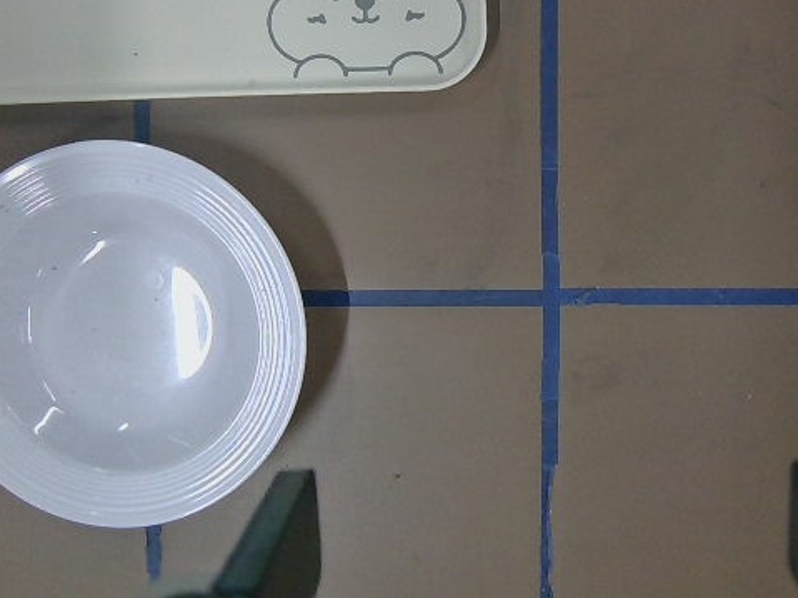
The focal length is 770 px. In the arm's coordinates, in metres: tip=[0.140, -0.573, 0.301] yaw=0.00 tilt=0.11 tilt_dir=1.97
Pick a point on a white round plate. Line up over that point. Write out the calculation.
White round plate: at (130, 327)
Going straight down, the gripper lands at: (535, 302)
Error right in the picture: about -0.243 m
Error up in the picture: about -0.012 m
Picture right, in the arm's axes = (cos(yaw), sin(yaw)) = (cos(0.00), sin(0.00)) = (1.000, 0.000)
Picture up, in the arm's axes = (-sin(yaw), cos(yaw)) = (0.000, 1.000)
Move = error right * picture right + error up * picture up = -0.243 * (1.000, 0.000) + (-0.012) * (0.000, 1.000) = (-0.243, -0.012) m
Goal = tip + move = (0.140, -0.573) + (-0.243, -0.012) = (-0.103, -0.585) m
Distance to move = sqrt((-0.243)^2 + (-0.012)^2) = 0.243 m
Already lined up (within 0.02 m)? 0.243 >= 0.02, so no
